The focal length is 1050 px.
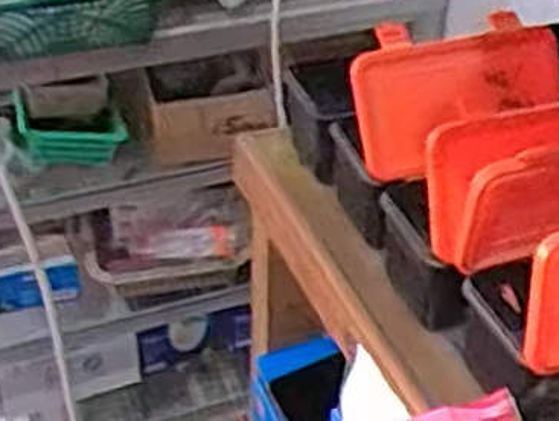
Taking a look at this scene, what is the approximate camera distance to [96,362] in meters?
1.566

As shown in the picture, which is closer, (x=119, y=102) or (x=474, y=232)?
(x=474, y=232)

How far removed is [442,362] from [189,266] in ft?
2.868

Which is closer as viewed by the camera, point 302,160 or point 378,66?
point 378,66

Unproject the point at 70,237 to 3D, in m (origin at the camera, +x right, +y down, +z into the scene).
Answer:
(-0.301, 0.039, 1.541)

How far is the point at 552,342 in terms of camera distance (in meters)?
0.505

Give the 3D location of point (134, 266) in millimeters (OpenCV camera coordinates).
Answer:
(-201, 78, 1475)

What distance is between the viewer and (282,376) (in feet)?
2.855

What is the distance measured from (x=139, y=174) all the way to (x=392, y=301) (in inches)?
29.88

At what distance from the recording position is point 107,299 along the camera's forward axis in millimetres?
1493

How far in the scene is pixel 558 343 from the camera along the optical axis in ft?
1.659

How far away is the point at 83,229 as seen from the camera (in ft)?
5.067

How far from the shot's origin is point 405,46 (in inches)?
25.37

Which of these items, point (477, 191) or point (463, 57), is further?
point (463, 57)

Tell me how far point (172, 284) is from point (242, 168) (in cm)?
72.3

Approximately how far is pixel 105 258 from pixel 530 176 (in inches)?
41.35

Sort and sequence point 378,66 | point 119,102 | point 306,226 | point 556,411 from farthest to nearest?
point 119,102 > point 306,226 > point 378,66 > point 556,411

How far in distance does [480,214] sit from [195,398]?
1.322 m

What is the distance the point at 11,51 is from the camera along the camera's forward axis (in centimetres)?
112.6

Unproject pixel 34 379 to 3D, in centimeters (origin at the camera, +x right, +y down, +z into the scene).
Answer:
(-35.6, 24.5, 154.8)

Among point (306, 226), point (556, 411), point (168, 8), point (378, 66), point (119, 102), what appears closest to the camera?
point (556, 411)

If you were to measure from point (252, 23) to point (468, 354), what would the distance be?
66.8 cm

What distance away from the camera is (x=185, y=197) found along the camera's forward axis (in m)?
1.459
